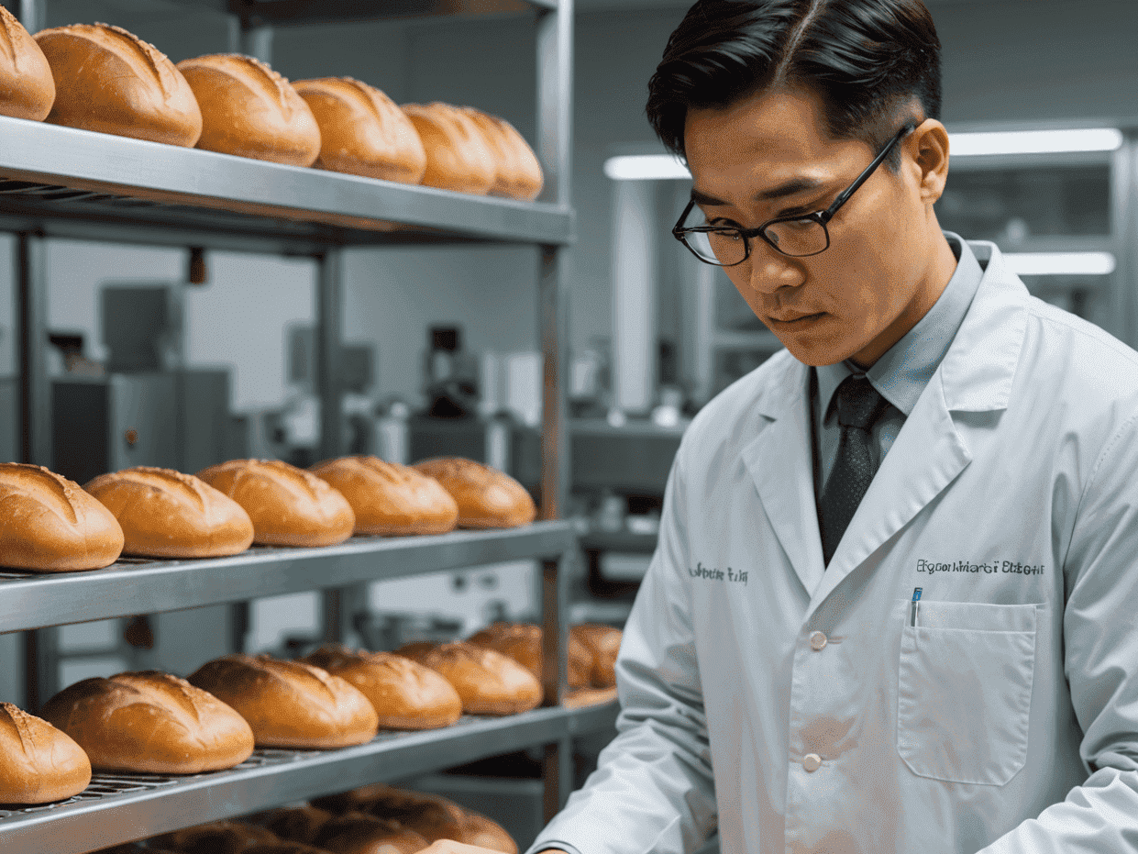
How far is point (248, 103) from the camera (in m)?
1.977
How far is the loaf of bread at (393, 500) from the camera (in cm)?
235.4
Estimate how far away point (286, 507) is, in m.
2.104
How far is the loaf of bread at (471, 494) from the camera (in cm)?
255.9
